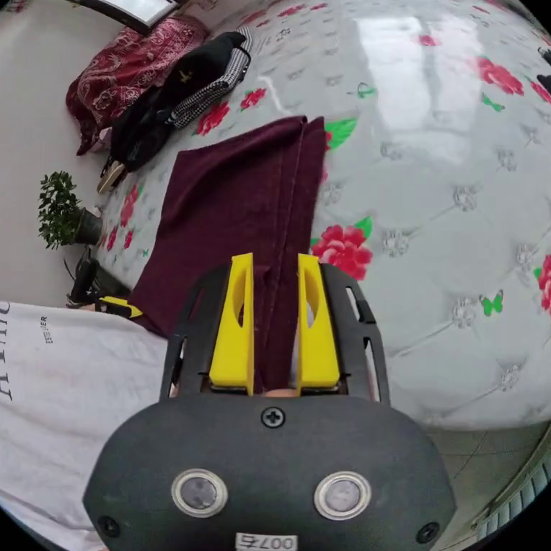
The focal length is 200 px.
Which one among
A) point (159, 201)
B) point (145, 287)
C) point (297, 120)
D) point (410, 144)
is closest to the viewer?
point (410, 144)

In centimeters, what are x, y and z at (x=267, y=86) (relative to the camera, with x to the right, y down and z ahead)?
(-1.4, -50.7, 39.8)

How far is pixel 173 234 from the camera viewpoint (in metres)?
0.461

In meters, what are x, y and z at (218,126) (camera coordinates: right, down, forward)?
(-0.162, -0.429, 0.474)

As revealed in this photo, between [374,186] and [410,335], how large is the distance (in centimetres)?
20.4

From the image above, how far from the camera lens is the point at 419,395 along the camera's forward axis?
0.191m

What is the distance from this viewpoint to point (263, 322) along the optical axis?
292 mm

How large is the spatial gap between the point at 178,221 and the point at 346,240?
38.5 centimetres

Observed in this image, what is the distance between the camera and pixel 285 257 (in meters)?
0.291

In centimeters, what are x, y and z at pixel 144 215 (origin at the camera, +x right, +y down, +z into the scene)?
(-48.0, -21.5, 62.7)

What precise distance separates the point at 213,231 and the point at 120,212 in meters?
0.818

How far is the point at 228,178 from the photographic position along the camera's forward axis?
36.8 cm

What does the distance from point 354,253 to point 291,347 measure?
0.508 ft

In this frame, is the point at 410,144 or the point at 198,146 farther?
the point at 198,146

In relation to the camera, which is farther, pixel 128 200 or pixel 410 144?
pixel 128 200

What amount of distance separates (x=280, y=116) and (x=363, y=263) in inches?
14.23

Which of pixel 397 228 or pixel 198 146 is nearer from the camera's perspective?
pixel 397 228

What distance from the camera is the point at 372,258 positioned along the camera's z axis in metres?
0.248

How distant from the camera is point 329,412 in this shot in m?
0.048

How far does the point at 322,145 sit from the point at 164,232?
1.409ft

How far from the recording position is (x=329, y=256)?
27.7 cm

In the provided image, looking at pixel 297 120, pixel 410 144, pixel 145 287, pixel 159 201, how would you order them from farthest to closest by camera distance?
pixel 159 201, pixel 145 287, pixel 297 120, pixel 410 144

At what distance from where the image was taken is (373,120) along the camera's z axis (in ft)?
0.836
